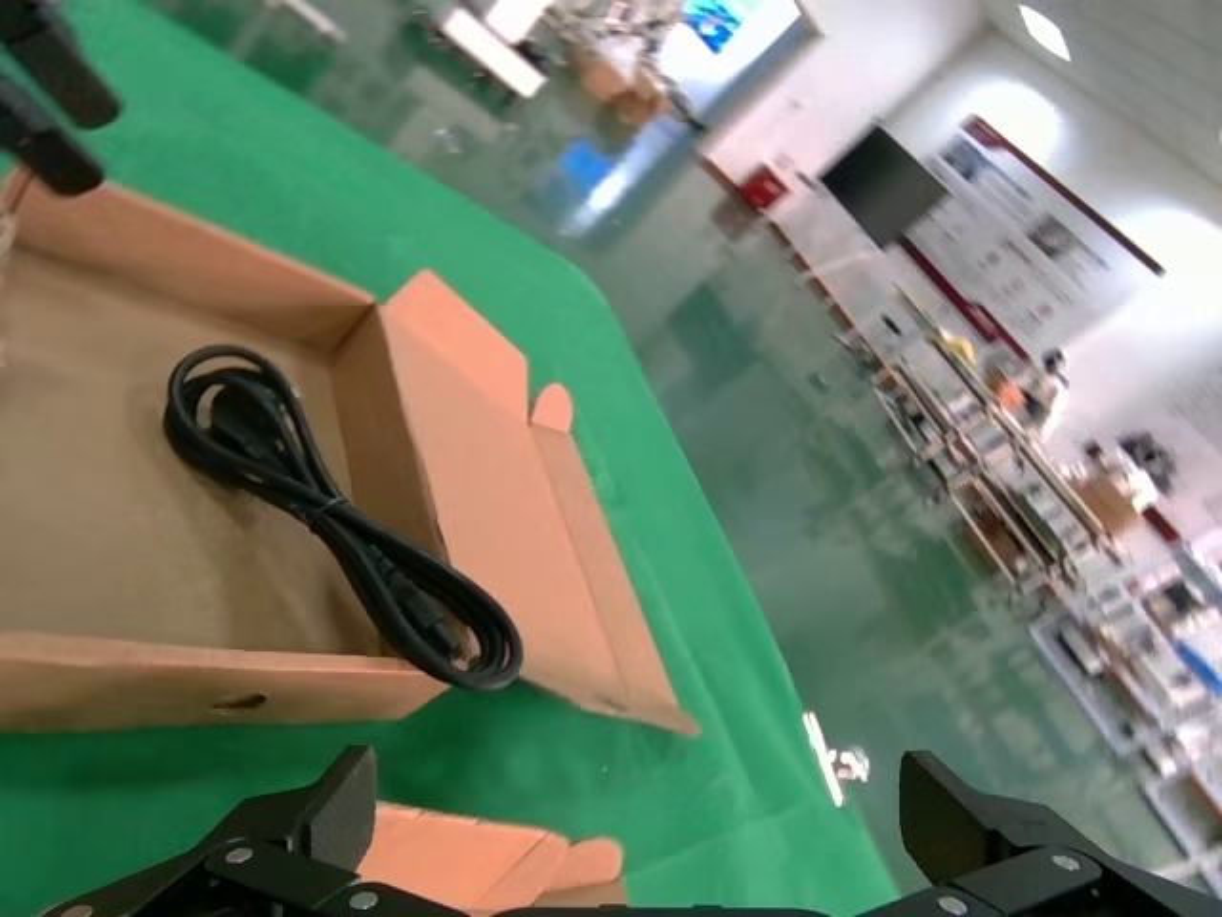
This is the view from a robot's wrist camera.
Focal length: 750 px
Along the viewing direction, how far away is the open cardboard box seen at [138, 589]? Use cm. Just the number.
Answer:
29.7
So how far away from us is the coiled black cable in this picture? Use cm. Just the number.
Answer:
35.5
